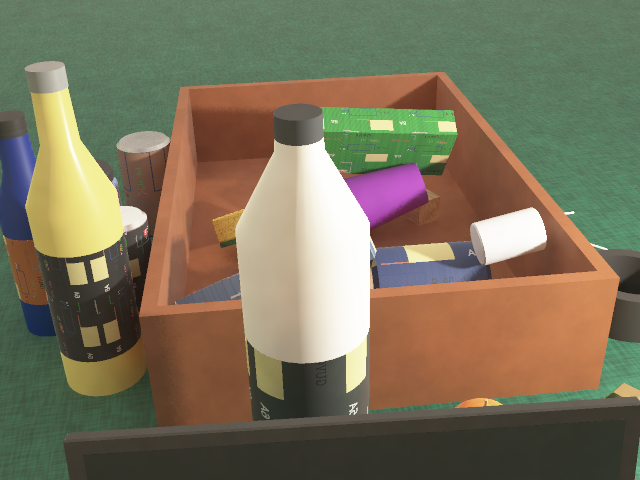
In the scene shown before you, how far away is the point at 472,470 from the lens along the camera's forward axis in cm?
40.5

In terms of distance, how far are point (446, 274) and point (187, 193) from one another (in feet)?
1.25

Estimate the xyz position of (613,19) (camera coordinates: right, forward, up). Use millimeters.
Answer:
(739, 1911, 555)

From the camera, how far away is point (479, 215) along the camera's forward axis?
0.98 meters

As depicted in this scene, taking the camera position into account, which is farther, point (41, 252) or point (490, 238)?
point (490, 238)

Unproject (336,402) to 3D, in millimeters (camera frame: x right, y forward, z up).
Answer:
(11, 517, -111)

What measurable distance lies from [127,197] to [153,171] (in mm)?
55

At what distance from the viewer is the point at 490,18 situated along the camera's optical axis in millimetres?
1954

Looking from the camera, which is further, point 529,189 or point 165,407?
point 529,189

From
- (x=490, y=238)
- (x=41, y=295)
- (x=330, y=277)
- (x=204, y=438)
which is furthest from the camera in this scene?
(x=41, y=295)

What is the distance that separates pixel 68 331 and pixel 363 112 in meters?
0.43

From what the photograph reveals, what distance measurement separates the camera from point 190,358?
0.63m

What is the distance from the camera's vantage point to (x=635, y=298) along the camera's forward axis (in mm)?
739

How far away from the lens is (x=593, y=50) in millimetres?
1671

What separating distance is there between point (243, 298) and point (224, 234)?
39.3cm

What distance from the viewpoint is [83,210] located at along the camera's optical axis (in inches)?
24.42

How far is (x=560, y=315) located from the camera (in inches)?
25.66
